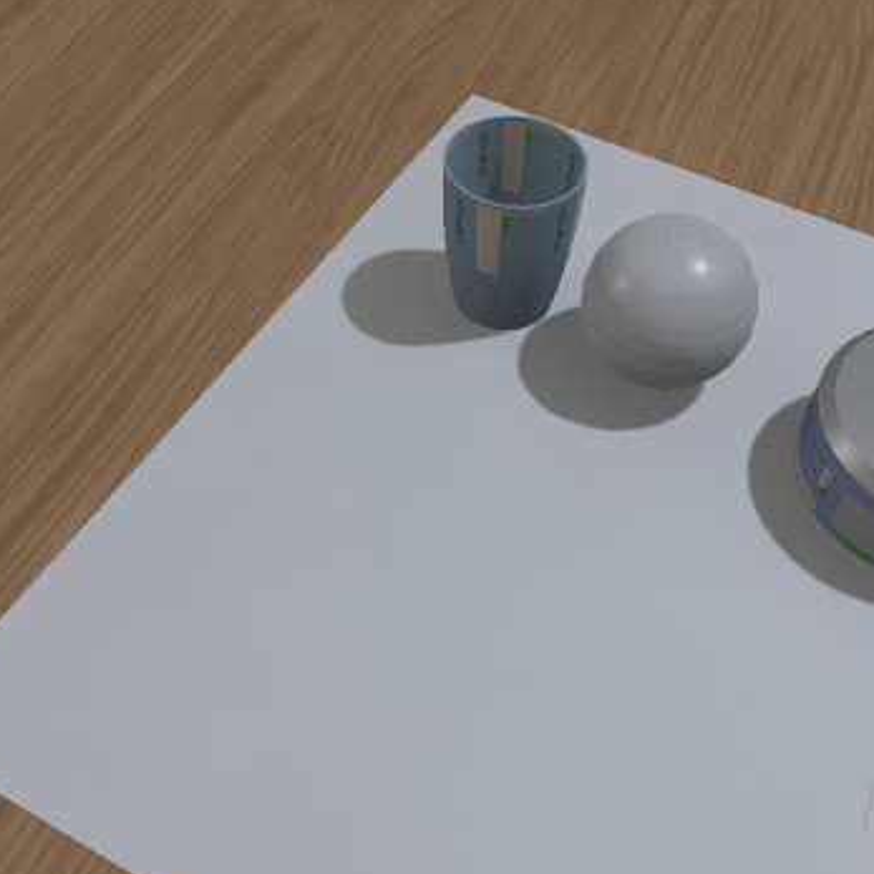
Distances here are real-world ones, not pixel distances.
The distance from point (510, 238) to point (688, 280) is 5.8 centimeters.
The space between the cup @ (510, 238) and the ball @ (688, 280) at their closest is 0.9 centimeters.
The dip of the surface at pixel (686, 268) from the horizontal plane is 24 degrees.
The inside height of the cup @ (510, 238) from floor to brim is 5.5 centimeters.
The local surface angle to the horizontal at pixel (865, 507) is 89 degrees.
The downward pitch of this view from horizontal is 51 degrees.
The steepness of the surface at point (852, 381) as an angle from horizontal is 0 degrees.
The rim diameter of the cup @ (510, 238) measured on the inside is 4.4 centimeters.
